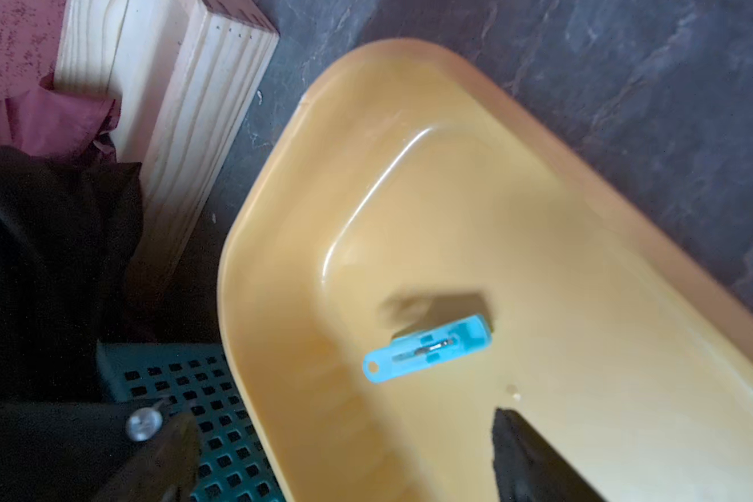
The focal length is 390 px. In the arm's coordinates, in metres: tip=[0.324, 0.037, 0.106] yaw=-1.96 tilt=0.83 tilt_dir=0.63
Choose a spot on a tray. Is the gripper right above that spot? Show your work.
Tray: at (571, 238)
Where the gripper would land: (486, 338)
Error right in the picture: about 0.028 m
Error up in the picture: about 0.041 m
Picture right, in the arm's axes = (cos(yaw), sin(yaw)) = (cos(-1.96), sin(-1.96)) = (-0.379, -0.925)
Picture up, in the arm's axes = (-sin(yaw), cos(yaw)) = (0.925, -0.379)
Move = error right * picture right + error up * picture up = 0.028 * (-0.379, -0.925) + 0.041 * (0.925, -0.379) = (0.027, -0.041) m
Goal = tip + move = (0.324, 0.037) + (0.027, -0.041) = (0.351, -0.004) m
Distance to move = sqrt(0.027^2 + (-0.041)^2) = 0.049 m
Lined up (within 0.02 m)? 0.049 >= 0.02, so no
